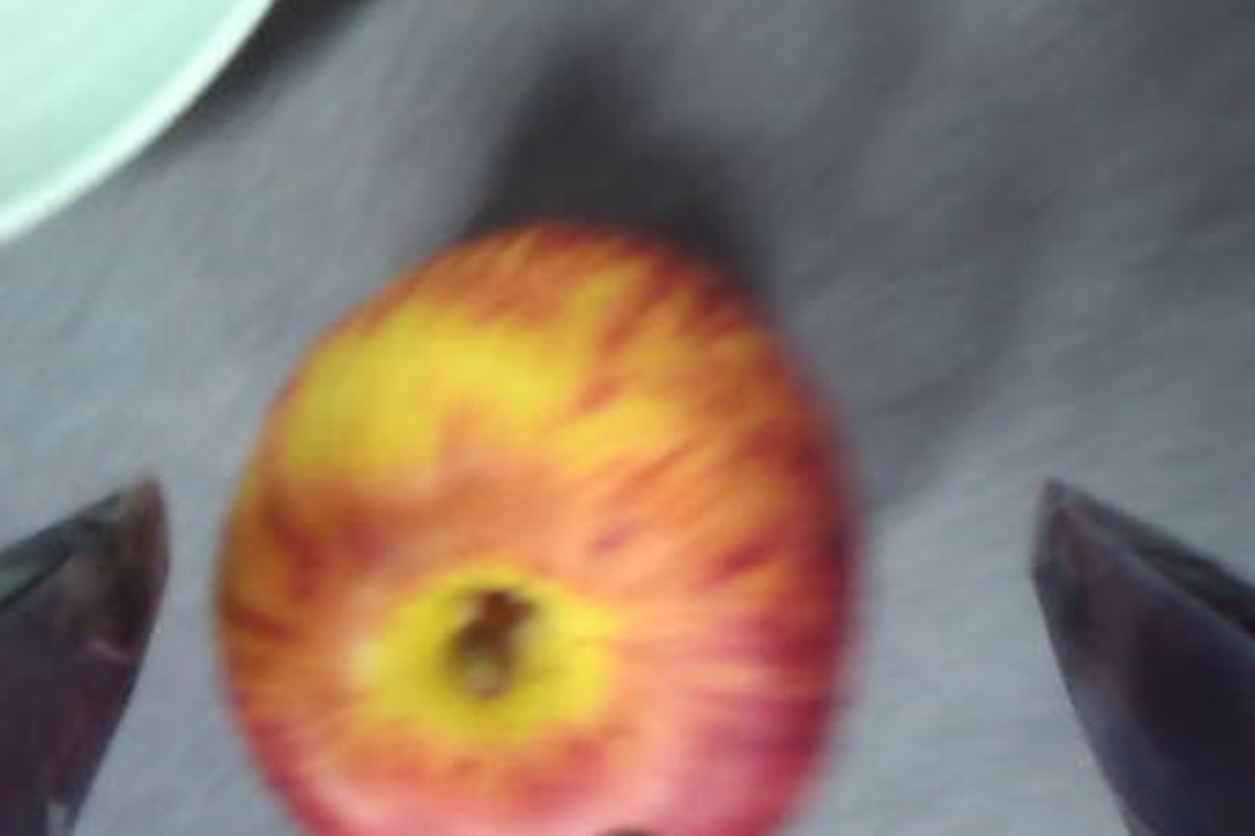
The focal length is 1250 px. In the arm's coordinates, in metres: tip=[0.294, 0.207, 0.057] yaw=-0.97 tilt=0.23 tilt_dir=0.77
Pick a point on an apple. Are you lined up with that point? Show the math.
Apple: at (534, 581)
Spot straight below the gripper: (606, 516)
Error right in the picture ≈ -0.006 m
Error up in the picture ≈ 0.000 m
Picture right, in the arm's axes = (cos(yaw), sin(yaw)) = (cos(-0.97), sin(-0.97)) = (0.565, -0.825)
Picture up, in the arm's axes = (-sin(yaw), cos(yaw)) = (0.825, 0.565)
Move = error right × picture right + error up × picture up = -0.006 × (0.565, -0.825) + 0.000 × (0.825, 0.565) = (-0.003, 0.005) m
New position = tip + move = (0.294, 0.207) + (-0.003, 0.005) = (0.291, 0.212) m
Distance to move = √((-0.003)² + 0.005²) = 0.006 m
Lined up (within 0.02 m)? 0.006 < 0.02, so yes
